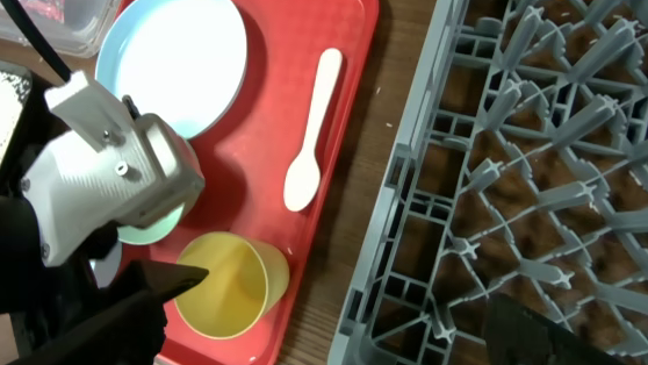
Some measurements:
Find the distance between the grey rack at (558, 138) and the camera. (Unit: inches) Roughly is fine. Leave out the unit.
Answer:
11
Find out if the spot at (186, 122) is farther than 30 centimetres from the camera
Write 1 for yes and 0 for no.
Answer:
1
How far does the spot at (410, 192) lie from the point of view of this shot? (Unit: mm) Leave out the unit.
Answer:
319
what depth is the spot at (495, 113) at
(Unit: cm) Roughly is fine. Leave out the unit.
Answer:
28
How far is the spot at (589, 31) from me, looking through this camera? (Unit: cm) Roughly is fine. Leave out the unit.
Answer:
30
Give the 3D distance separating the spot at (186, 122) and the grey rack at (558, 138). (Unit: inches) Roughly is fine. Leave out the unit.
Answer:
14
